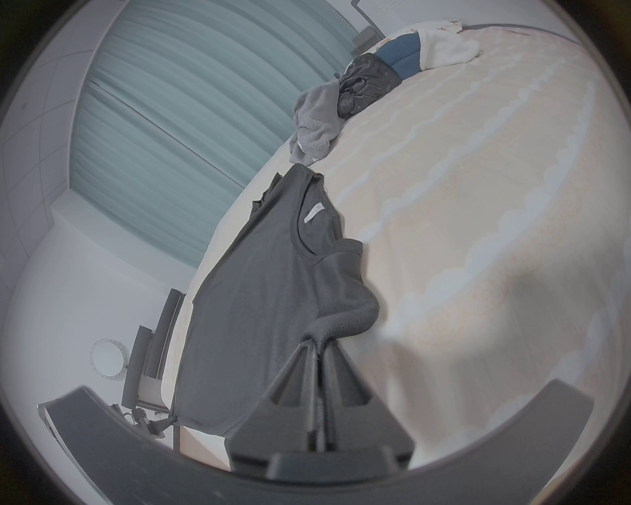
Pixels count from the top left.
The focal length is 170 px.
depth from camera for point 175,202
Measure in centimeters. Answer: It's roughly 156.1 cm from the lens.
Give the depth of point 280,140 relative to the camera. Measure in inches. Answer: Roughly 51.3 in from the viewpoint.
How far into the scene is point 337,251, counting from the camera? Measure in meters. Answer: It's 0.139 m away.
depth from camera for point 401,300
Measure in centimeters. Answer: Estimated at 9.8 cm.
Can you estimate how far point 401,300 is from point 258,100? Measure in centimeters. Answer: My estimate is 165.0 cm.
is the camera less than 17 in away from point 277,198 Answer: yes
